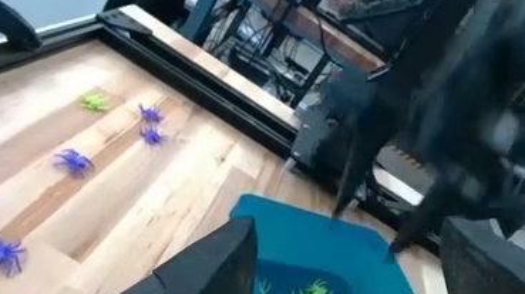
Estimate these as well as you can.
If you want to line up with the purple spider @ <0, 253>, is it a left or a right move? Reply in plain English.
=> Left, as far as I can tell.
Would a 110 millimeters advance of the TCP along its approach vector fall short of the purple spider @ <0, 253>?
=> yes
